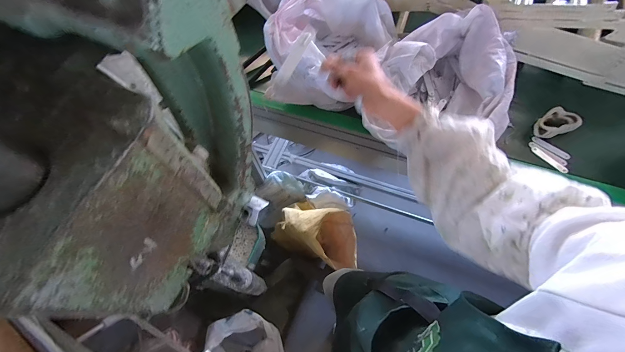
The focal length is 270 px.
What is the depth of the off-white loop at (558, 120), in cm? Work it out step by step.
Opposite edges: (533, 135), (582, 118)
True size ≈ 12.9 cm
Size in the image = sqrt((582 - 533)^2 + (135 - 118)^2) = 52 px
Depth = focal length * true size / size in the image = 270 * 12.9 / 52 = 67.0 cm
